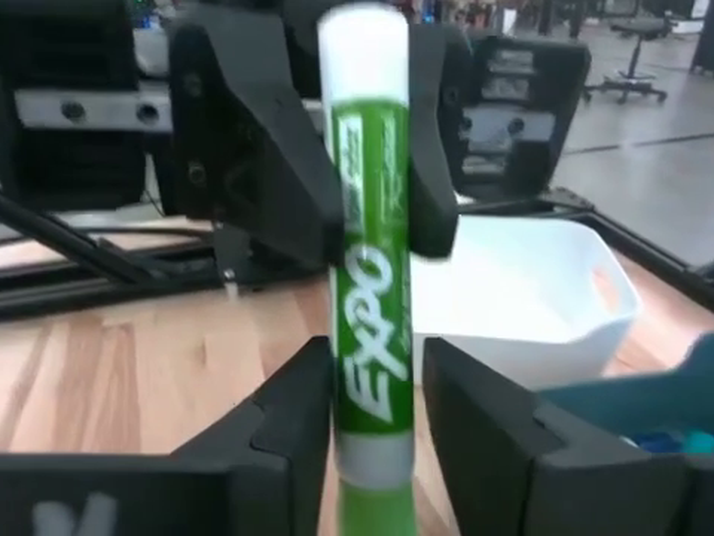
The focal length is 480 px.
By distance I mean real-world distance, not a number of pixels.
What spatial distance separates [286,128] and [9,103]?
0.273 feet

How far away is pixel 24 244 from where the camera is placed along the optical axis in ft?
1.684

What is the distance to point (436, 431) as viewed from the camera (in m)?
0.095

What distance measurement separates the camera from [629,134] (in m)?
3.653

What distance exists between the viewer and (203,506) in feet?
0.118

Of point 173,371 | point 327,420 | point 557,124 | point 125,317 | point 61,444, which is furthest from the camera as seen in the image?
point 125,317

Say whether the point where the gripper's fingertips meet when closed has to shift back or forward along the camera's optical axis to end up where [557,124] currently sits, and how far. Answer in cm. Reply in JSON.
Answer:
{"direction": "forward", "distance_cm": 5.9}

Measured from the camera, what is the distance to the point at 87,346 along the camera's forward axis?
0.393 meters

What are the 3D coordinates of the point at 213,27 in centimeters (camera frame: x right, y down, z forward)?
(-3.3, -5.6, 11.0)

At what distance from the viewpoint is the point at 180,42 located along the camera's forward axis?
0.364 feet

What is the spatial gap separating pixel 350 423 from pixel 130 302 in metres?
0.410

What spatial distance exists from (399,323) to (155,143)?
87mm

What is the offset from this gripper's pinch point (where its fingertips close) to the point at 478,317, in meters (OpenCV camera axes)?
(0.101, 0.025, 0.320)

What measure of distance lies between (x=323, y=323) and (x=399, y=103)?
0.341 m

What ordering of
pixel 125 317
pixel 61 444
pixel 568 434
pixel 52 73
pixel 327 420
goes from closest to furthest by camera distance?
pixel 568 434
pixel 327 420
pixel 52 73
pixel 61 444
pixel 125 317

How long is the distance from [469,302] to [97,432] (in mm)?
318

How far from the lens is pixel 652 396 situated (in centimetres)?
31.2

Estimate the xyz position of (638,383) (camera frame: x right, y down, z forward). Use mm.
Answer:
(174, 72, 307)

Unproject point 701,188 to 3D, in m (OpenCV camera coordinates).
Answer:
(1.979, -0.458, 2.867)

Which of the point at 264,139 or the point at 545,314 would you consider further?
the point at 545,314

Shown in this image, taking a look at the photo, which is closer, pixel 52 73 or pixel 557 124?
pixel 52 73

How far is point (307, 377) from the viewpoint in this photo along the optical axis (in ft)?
0.274

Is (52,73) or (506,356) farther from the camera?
(506,356)

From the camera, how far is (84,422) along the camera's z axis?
32.7cm

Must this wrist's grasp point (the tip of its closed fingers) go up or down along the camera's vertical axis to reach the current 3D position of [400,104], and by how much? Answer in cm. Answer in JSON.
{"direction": "up", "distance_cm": 5.1}

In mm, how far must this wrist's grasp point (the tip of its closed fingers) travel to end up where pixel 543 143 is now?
107
